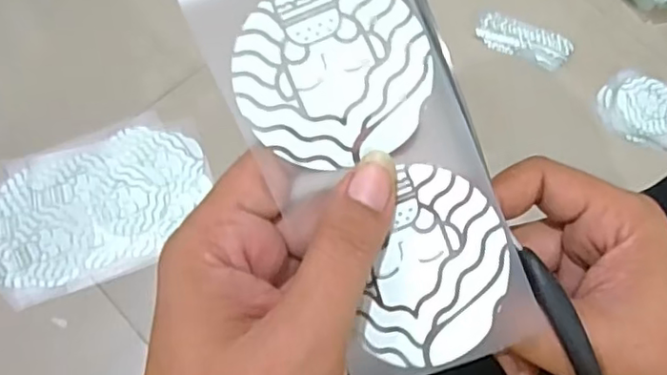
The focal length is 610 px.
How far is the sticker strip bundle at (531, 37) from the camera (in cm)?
70.7
